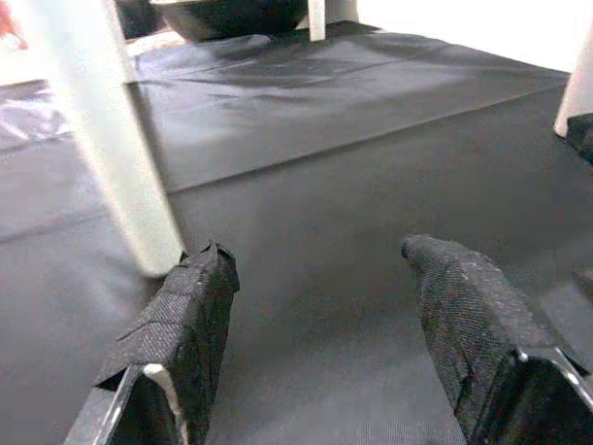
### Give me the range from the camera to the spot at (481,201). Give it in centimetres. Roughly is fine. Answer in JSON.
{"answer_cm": 28}

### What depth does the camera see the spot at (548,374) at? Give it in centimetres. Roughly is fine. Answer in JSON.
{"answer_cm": 6}

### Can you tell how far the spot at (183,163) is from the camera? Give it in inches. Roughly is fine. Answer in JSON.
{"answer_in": 15}

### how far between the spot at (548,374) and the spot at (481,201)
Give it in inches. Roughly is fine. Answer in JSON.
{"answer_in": 10}

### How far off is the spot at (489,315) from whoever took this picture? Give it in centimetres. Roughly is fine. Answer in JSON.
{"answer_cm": 7}

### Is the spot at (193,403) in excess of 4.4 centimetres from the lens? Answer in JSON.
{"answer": true}

